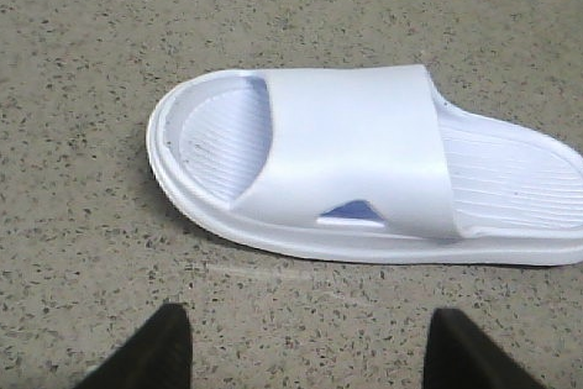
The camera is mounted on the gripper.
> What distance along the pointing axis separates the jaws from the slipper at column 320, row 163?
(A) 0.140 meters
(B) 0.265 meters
A
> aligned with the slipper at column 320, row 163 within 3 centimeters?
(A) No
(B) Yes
B
